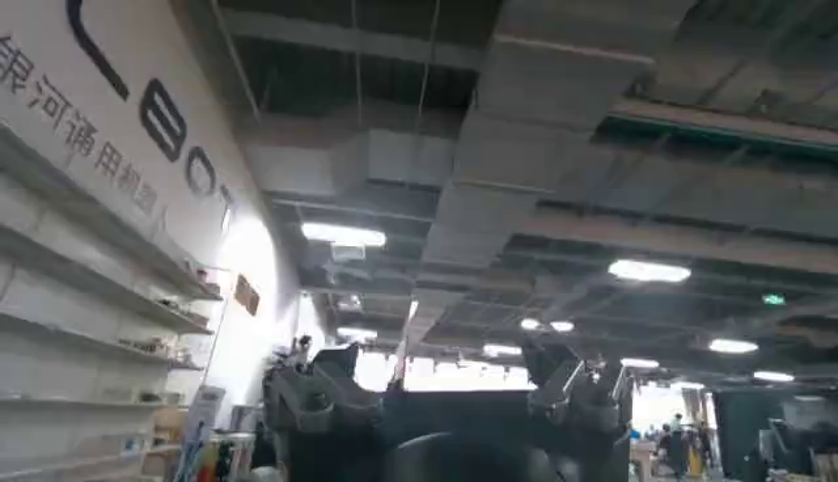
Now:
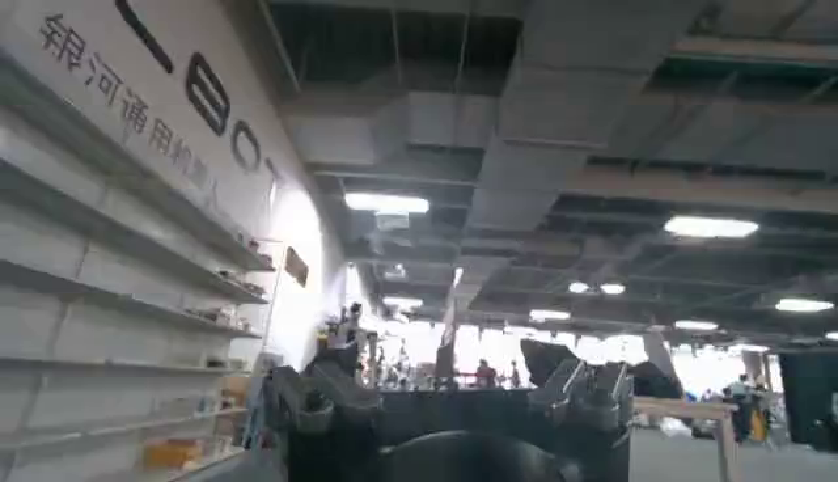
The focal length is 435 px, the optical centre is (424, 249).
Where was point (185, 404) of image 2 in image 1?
[110, 442]
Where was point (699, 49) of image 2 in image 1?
[635, 111]
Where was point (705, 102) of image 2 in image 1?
[642, 157]
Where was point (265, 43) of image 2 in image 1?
[227, 73]
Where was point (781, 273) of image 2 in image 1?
[712, 315]
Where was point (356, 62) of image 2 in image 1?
[319, 97]
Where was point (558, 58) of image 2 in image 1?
[509, 110]
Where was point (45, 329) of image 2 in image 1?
out of view
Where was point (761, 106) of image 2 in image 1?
[690, 164]
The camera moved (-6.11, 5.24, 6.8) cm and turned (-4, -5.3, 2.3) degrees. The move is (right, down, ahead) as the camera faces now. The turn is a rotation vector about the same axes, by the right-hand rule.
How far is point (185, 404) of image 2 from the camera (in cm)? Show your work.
Same point in image 1: (110, 442)
Lens distortion: small
Without the rotation = (110, 442) rotated by (4, 5.3, -2.3) degrees = (182, 407)
Disparity in x = 182 - 185 = -3 px, too small to triangulate
Depth by eye: about 300.4 cm
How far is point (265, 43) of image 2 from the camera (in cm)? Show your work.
Same point in image 1: (227, 73)
Lens distortion: small
Without the rotation = (227, 73) rotated by (4, 5.3, -2.3) degrees = (261, 51)
Disparity in y = 51 - 43 = 8 px, too small to triangulate
Depth by eye: about 431.4 cm
